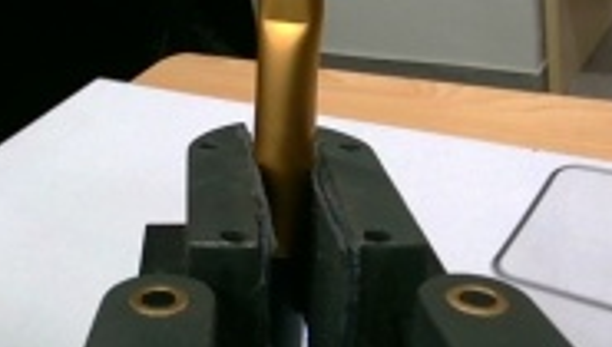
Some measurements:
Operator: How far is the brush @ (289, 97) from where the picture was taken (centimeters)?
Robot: Around 9.5 cm.
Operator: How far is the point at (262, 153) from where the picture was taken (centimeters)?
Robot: Around 10.0 cm.
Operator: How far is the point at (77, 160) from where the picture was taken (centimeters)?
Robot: Around 53.7 cm.
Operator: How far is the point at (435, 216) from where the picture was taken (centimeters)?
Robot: Around 40.8 cm.
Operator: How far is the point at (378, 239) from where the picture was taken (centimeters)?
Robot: Around 8.2 cm.
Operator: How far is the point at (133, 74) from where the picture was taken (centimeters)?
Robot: Around 173.8 cm.
